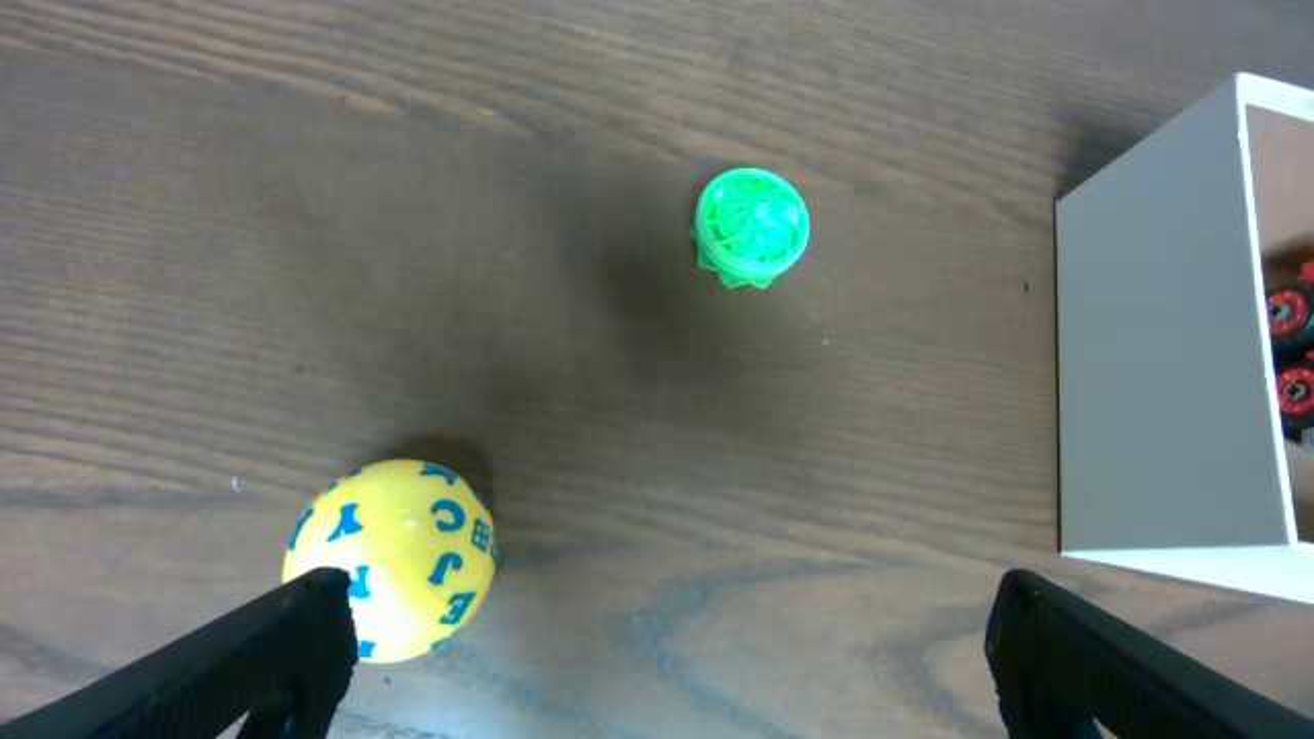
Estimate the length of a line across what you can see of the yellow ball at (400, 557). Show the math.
Actual size ≈ 6.2 cm
Endpoints: (330, 484), (464, 623)
Size in the image = sqrt((464 - 330)^2 + (623 - 484)^2) = 193 px
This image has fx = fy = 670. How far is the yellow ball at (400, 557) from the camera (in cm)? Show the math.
Distance from the camera = focal length * actual size / size in the image = 670 * 6.2 / 193 = 21.5 cm
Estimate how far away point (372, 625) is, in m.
0.195
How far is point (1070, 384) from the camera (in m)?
0.315
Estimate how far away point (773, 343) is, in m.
0.306
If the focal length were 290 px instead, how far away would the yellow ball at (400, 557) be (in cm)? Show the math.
Distance from the camera = focal length * actual size / size in the image = 290 * 6.2 / 193 = 9.3 cm
